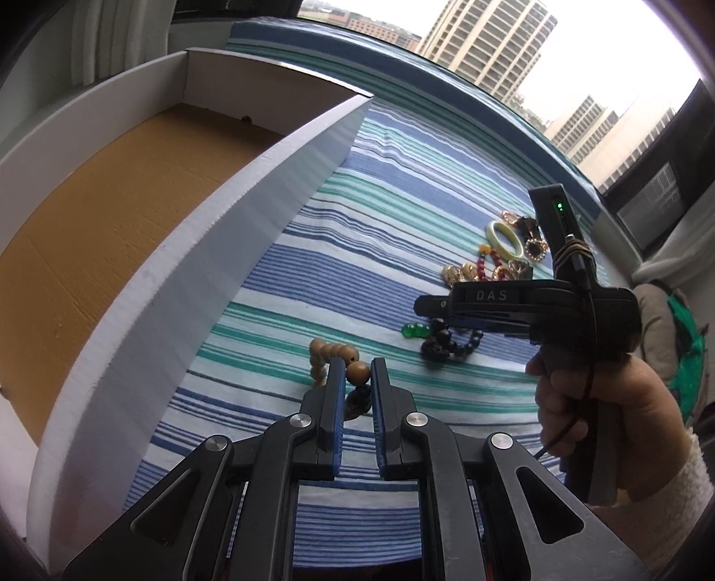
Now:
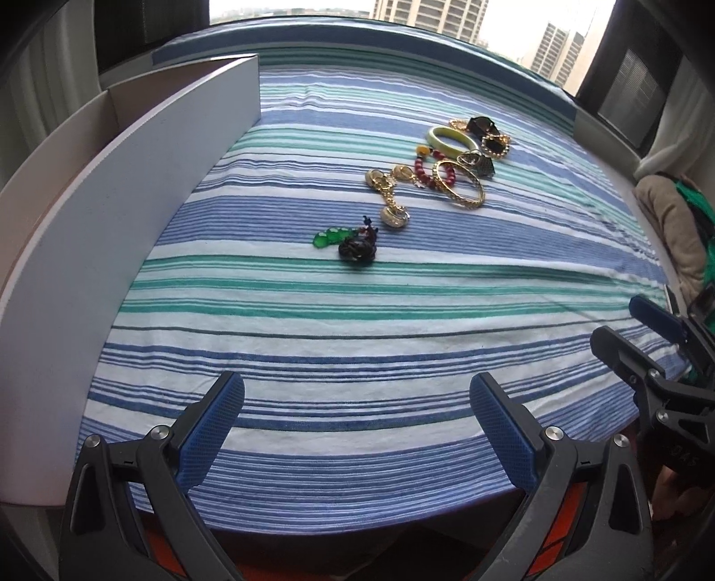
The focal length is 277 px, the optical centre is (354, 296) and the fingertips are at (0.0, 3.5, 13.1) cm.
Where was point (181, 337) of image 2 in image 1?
[285, 407]
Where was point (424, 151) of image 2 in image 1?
[486, 250]
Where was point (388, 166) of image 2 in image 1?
[459, 261]
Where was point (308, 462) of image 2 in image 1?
[383, 513]
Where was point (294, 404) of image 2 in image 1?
[379, 471]
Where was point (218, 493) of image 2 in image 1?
[311, 540]
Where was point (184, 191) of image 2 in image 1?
[277, 231]
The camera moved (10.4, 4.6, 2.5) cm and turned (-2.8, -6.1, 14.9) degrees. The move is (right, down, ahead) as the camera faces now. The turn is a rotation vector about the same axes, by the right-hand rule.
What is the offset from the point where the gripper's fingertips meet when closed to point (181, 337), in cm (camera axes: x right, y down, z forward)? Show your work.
Match in image 1: (285, 407)
Lens distortion: too large to triangulate
Depth ≈ 15.6 cm
Right of the camera ≈ -11.4 cm
Down from the camera ≈ 2.8 cm
Offset = (right, down, depth) − fingertips = (-11.4, 2.8, 15.6) − (0.0, 3.5, 13.1) = (-11.4, -0.7, 2.5) cm
Between the fingers? no
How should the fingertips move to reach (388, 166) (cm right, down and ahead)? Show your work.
Match in image 1: (459, 261)
Lens distortion: small
With the camera's turn undone = (459, 261) rotated by (2.8, 6.1, -14.9) degrees = (480, 214)
Disparity in x = 480 − 388 = 92 px
Pixels from centre = 480 − 354 = 126 px
Depth = (focal length × move right − pixels from centre × move ahead) / disparity = (277 × 10.4 − 126 × 2.5) / 92 = (2880.8 − 315) / 92 = 2565.8 / 92 = 27.9 cm
Right of the camera ≈ 3.8 cm
Down from the camera ≈ -14.2 cm
Offset = (right, down, depth) − fingertips = (3.8, -14.2, 27.9) − (0.0, 3.5, 13.1) = (3.8, -17.7, 14.8) cm
Between the fingers? no
